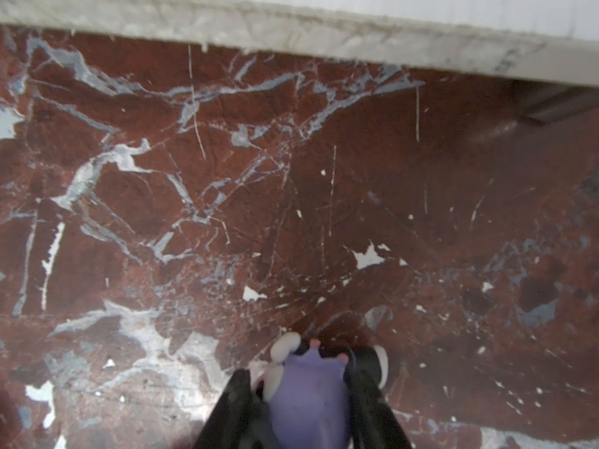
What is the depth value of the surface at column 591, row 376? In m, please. About 0.133 metres
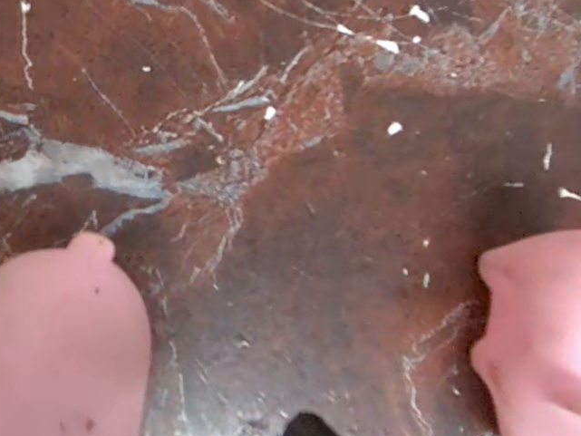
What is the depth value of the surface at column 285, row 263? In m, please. About 0.139 metres
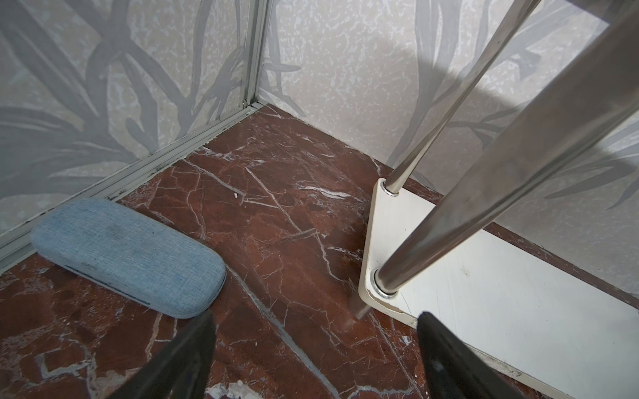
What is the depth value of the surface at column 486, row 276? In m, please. About 0.293 metres
